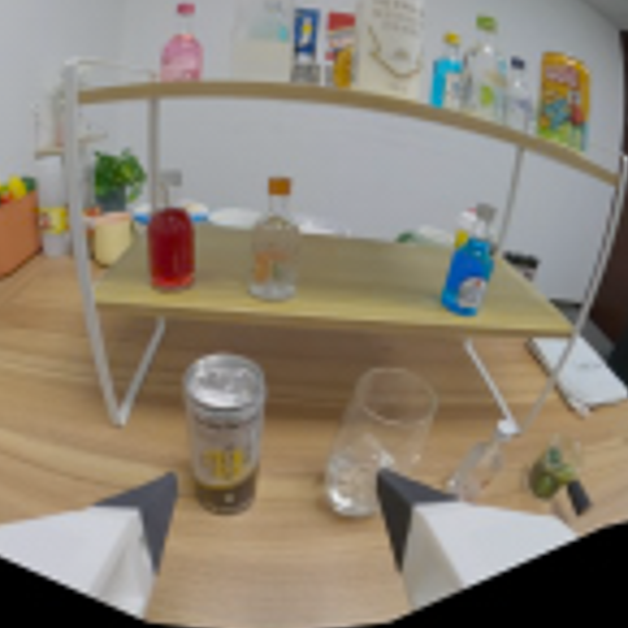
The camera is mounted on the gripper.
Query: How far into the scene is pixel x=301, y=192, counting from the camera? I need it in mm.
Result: Around 2047 mm.
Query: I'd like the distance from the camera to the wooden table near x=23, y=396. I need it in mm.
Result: Around 350 mm.
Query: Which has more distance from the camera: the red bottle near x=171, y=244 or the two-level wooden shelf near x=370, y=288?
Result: Farther: the two-level wooden shelf
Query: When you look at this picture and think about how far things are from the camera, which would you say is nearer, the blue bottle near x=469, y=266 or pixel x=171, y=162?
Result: Should be the blue bottle near x=469, y=266.
